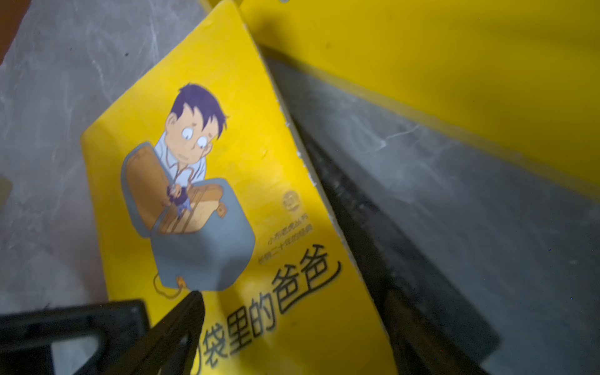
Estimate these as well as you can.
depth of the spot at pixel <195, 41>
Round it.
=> Roughly 13 centimetres
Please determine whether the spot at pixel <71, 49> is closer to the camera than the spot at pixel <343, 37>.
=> No
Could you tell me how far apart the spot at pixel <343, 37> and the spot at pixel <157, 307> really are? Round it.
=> Roughly 18 centimetres
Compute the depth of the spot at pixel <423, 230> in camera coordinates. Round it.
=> Roughly 12 centimetres
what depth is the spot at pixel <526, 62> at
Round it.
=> Roughly 11 centimetres
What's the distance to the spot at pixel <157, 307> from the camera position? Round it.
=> Roughly 11 centimetres
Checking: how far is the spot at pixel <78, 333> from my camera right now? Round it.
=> Roughly 7 centimetres
